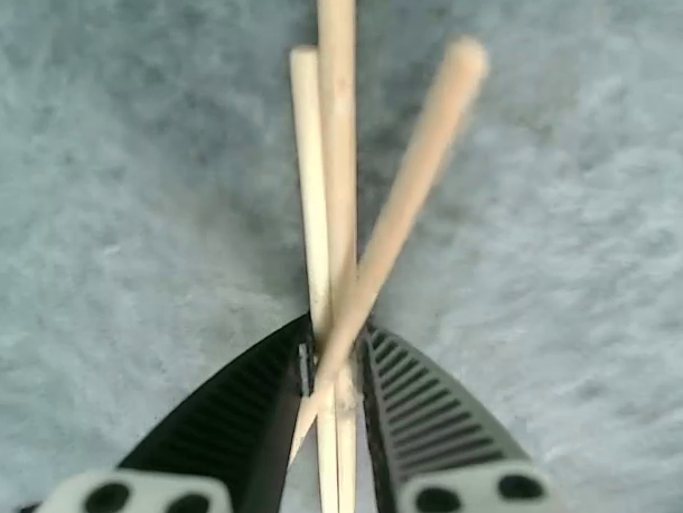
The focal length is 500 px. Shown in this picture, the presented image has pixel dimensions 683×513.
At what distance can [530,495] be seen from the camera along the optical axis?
7.6cm

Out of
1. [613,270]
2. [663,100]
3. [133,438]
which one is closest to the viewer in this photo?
[663,100]

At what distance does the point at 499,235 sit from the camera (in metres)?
0.10

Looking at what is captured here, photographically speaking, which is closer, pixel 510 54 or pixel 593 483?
pixel 510 54

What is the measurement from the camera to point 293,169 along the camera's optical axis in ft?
0.34

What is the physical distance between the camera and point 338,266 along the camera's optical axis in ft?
0.36

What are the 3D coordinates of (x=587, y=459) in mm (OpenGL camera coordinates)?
(70, -58, -145)

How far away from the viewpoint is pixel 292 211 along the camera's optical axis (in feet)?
0.36

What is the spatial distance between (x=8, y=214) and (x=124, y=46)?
6.2 centimetres

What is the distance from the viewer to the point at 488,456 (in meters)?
0.08

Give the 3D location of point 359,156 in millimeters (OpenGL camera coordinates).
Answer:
(4, 19, -97)

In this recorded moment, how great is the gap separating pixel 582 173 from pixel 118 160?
9.3 cm

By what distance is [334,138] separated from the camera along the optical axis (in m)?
0.09

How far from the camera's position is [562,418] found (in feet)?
0.44

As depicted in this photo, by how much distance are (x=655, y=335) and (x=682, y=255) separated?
2.2 centimetres

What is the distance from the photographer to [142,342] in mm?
151

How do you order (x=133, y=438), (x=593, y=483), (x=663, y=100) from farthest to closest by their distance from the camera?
1. (x=133, y=438)
2. (x=593, y=483)
3. (x=663, y=100)

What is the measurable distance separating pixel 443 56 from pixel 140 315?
107 mm

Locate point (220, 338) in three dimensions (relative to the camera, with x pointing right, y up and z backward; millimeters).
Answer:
(-34, -23, -142)

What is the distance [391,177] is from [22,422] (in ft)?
0.62

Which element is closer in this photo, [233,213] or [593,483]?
[233,213]

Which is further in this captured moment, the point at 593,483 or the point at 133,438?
the point at 133,438

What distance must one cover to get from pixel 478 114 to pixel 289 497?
0.16 m
